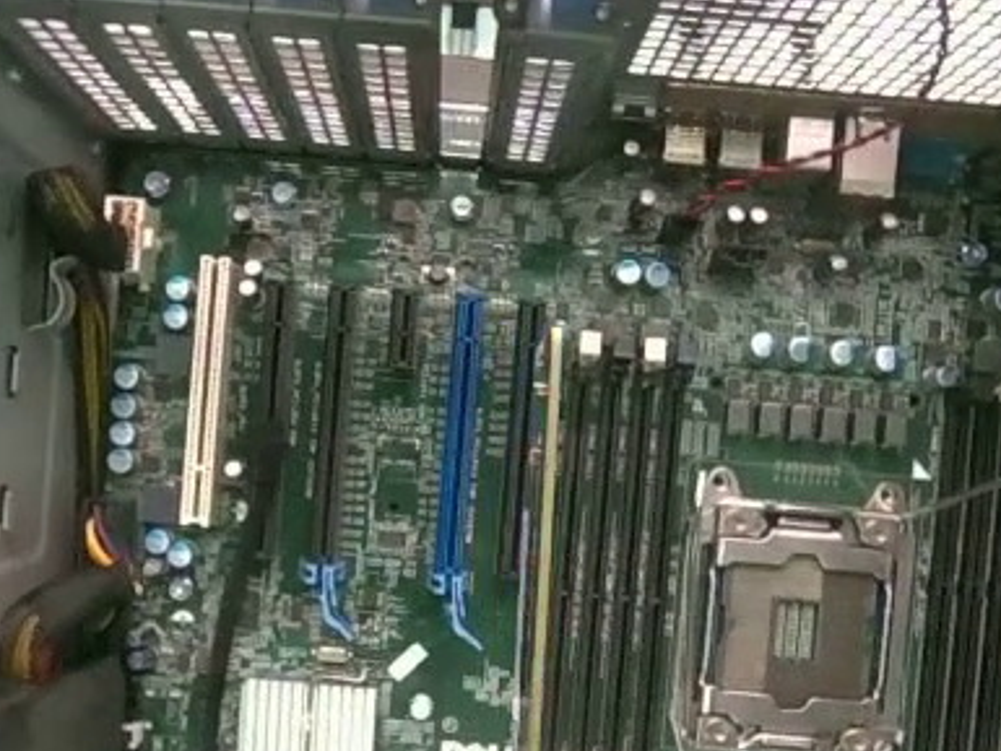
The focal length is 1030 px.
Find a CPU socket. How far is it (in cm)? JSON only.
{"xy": [789, 588], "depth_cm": 33.8}
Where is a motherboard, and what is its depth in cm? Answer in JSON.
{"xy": [755, 417], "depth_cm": 33.8}
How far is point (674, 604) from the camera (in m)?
0.340
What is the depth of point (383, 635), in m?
0.340
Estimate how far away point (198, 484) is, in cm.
32.7
